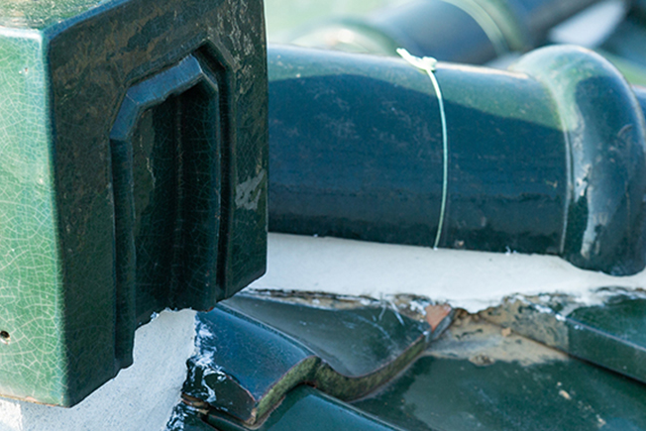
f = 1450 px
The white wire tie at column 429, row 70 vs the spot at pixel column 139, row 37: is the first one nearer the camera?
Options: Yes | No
No

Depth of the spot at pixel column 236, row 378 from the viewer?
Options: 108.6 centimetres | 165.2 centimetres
108.6 centimetres

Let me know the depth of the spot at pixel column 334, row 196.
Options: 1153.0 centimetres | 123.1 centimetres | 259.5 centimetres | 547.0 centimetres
123.1 centimetres

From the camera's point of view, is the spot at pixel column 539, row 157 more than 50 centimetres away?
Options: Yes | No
Yes

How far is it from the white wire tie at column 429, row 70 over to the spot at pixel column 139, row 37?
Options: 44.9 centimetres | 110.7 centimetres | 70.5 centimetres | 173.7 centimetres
44.9 centimetres

